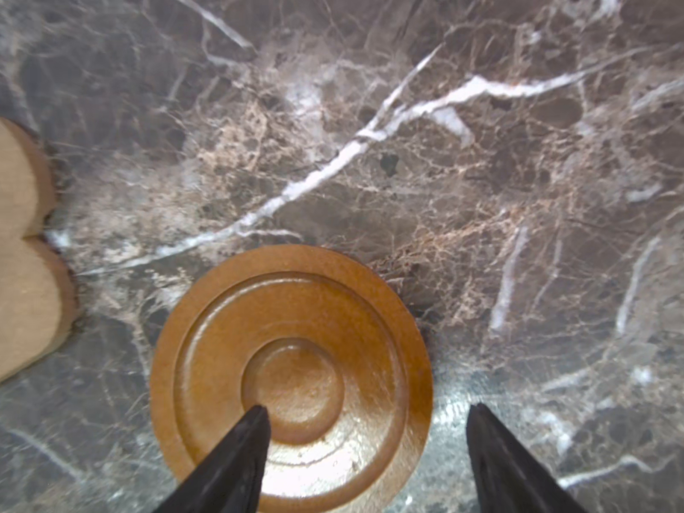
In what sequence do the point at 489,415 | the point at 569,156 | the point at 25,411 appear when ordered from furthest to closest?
the point at 25,411
the point at 569,156
the point at 489,415

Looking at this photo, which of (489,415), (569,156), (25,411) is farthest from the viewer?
(25,411)

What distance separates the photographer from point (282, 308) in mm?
114

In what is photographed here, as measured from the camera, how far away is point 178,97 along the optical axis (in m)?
0.123

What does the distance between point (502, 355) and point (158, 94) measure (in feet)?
0.573

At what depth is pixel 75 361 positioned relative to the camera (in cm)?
13.1

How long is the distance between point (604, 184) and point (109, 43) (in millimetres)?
209

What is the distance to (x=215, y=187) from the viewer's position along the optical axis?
0.402 ft

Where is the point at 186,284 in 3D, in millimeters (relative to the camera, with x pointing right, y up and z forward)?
(-64, -11, 126)

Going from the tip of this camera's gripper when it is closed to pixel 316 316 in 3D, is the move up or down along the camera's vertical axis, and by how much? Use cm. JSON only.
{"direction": "up", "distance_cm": 2.8}

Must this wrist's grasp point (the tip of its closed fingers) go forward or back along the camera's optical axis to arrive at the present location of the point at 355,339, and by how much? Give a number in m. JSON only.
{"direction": "forward", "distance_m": 0.020}

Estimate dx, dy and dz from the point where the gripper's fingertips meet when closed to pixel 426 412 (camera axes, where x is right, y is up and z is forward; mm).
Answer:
(26, -7, 17)

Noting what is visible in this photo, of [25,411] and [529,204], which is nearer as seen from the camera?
[529,204]

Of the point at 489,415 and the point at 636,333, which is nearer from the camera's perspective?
the point at 489,415

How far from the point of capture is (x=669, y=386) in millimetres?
112

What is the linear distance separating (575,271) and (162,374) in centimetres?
17.1

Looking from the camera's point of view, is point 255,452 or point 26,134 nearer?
point 255,452

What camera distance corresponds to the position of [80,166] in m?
0.127

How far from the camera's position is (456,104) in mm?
114

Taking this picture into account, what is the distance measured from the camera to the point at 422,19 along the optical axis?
0.375 ft

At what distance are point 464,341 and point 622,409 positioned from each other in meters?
0.074

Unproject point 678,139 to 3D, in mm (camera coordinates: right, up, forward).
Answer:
(140, 46, 108)

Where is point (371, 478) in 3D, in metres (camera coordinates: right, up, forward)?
(0.012, -0.084, 0.116)

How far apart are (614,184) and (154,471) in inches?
8.93

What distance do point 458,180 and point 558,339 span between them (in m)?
0.076

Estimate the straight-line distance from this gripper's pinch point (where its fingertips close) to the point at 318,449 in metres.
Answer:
0.038

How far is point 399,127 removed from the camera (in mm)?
116
